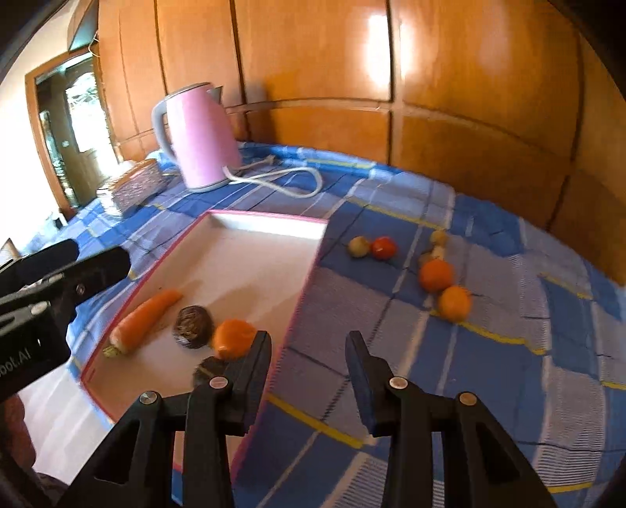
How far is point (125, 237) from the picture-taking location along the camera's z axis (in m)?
0.389

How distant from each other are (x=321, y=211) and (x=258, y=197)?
0.127 metres

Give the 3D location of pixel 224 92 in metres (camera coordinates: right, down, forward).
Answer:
(-0.231, -0.500, 0.500)

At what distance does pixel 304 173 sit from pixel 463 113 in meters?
0.348

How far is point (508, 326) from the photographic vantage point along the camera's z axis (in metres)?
0.198

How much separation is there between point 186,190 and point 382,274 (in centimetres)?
48.5

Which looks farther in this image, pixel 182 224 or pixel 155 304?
pixel 182 224

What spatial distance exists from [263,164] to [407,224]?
0.387m

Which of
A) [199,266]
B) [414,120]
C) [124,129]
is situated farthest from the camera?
[124,129]

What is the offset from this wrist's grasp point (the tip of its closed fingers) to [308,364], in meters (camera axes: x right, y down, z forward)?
(-0.001, 0.042, 0.068)

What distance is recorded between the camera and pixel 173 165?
70.5 centimetres

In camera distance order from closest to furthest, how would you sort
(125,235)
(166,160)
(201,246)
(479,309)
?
(479,309) → (201,246) → (125,235) → (166,160)

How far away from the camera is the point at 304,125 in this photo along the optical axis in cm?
48.0

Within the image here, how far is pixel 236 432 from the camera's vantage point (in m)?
0.062

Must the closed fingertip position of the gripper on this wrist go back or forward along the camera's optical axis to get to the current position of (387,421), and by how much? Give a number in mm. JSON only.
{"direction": "back", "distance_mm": 67}

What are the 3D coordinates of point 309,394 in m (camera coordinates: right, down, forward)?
(0.001, 0.098, 0.177)

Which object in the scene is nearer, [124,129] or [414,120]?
[414,120]

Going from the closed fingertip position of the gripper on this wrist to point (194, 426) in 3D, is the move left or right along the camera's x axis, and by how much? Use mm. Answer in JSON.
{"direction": "left", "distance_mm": 33}

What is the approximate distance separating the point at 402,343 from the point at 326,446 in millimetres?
116

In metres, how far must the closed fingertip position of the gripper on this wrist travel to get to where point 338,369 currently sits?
0.082

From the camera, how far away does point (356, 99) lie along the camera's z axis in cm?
38.9

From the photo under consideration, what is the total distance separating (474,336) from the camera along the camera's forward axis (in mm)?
200

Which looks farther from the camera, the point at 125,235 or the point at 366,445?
the point at 125,235

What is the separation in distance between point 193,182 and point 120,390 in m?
0.439

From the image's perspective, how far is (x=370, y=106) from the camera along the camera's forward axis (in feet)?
1.274

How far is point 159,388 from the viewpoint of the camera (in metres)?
0.175

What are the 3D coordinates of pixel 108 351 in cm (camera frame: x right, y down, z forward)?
(-20.3, 8.0, 17.3)
